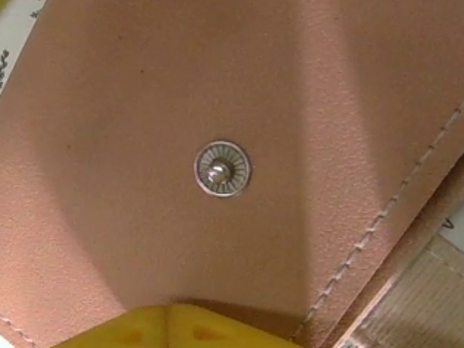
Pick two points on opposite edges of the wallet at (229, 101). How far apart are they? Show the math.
True span ~ 7.4 cm
Endpoints: (40, 17), (457, 204)
Apparent span = sqrt((457 - 40)**2 + (204 - 17)**2) = 457 px
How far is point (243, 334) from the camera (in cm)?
7.8
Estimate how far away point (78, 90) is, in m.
0.099
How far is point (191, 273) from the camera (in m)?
0.091
